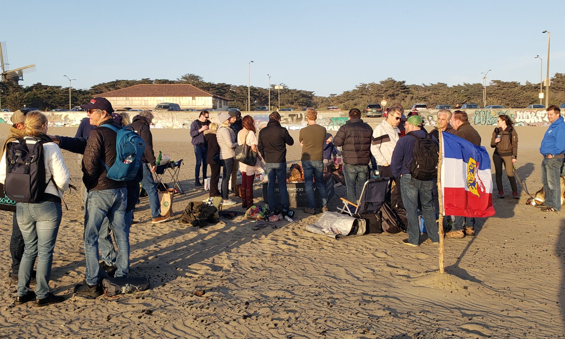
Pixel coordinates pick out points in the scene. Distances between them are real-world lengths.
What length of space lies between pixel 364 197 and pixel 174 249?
9.85 feet

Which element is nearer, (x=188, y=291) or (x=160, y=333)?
(x=160, y=333)

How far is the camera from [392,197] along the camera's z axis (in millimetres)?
7363

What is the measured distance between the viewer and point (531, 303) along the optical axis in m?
4.52

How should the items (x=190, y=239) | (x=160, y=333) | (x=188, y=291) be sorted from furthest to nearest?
(x=190, y=239), (x=188, y=291), (x=160, y=333)

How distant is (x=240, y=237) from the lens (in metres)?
7.04

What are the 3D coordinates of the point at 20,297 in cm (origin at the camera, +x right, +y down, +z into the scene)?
(-244, 119, 446)

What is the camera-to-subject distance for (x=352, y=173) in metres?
7.96

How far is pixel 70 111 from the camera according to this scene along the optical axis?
1490 inches

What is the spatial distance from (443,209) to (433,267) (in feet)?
2.89

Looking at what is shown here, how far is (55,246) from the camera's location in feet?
20.7

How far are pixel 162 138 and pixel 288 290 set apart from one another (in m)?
26.4

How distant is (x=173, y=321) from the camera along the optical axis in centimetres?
411

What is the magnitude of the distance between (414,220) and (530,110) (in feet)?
104

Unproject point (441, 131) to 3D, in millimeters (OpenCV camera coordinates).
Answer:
(1739, -413, 5097)

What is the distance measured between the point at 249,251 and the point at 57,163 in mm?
2817

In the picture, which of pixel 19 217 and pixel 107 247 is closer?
pixel 19 217

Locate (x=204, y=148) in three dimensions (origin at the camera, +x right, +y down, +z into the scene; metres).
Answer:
(-1.75, -0.48, 10.67)

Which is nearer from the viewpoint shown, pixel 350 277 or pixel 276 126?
pixel 350 277

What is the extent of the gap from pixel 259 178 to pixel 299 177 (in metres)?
2.78

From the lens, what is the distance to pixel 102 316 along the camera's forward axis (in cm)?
419

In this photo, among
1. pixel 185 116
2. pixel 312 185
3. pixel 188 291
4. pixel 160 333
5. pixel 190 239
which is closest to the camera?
pixel 160 333

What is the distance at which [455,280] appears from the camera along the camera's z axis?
5.01 metres
